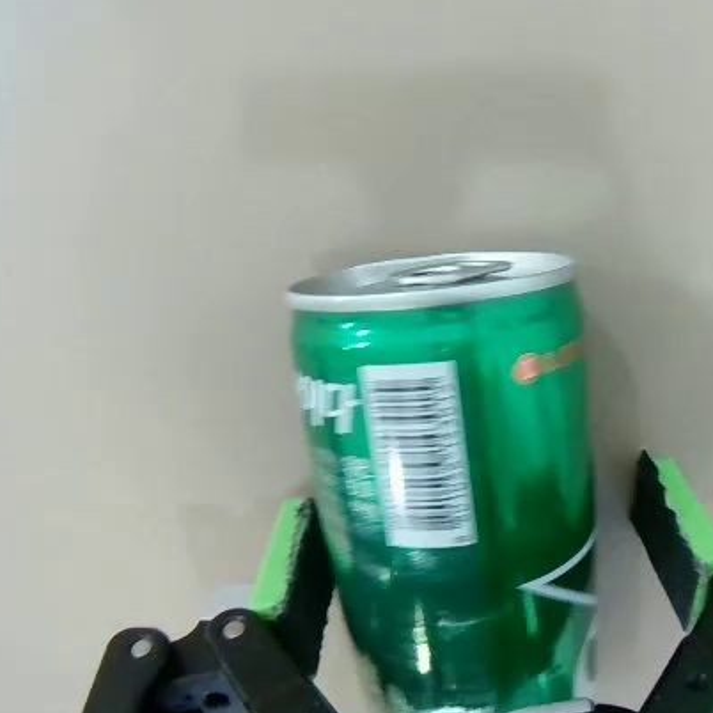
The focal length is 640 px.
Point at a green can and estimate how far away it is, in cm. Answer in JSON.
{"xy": [444, 375], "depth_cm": 9.3}
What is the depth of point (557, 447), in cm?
9.9
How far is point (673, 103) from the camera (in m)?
0.131
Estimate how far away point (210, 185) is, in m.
0.139
